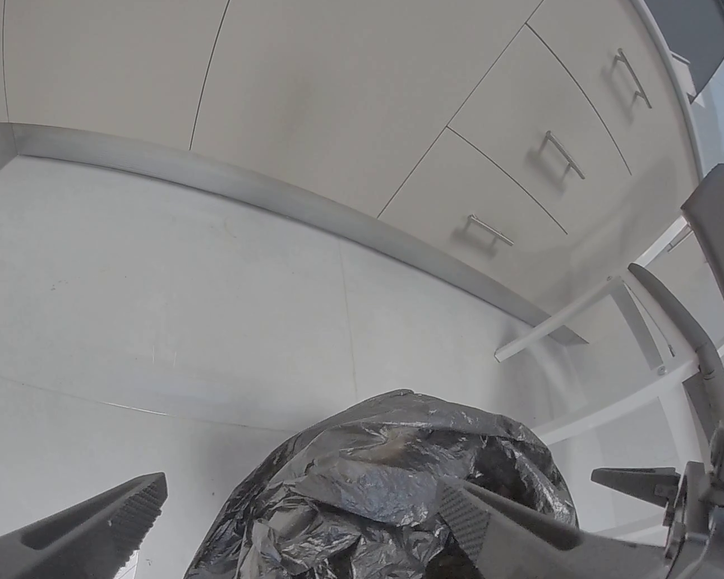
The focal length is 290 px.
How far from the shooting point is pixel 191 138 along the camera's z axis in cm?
41.4

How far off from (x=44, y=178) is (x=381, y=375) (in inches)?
29.67

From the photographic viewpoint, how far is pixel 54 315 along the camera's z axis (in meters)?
0.242

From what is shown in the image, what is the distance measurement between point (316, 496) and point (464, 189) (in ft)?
1.981

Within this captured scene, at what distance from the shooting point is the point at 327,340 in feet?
1.585

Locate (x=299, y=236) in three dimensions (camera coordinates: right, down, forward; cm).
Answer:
(-13.1, -11.6, 61.8)

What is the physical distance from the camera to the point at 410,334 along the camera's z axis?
0.624m

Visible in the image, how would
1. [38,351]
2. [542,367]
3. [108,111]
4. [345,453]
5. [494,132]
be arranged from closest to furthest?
[345,453] < [38,351] < [108,111] < [494,132] < [542,367]

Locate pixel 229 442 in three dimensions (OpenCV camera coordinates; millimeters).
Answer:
(-154, 182, 292)

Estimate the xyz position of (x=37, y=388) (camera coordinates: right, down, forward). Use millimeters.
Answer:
(-360, 98, 185)

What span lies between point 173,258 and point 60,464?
340mm

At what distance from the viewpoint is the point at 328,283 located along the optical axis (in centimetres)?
57.3

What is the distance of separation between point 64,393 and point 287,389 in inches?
11.50

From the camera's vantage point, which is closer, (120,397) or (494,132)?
(120,397)

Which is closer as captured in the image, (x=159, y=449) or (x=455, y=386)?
(x=159, y=449)

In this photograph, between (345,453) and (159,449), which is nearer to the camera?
(345,453)

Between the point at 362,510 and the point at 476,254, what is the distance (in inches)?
27.91

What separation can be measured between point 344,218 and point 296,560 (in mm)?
629

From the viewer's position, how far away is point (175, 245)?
42.4 centimetres

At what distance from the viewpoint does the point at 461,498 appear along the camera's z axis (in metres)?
0.076

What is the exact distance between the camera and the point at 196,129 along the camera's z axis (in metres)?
0.405

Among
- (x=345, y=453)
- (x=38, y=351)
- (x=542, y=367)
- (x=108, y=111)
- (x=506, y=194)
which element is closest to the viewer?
(x=345, y=453)

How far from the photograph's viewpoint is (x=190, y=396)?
11.76 inches
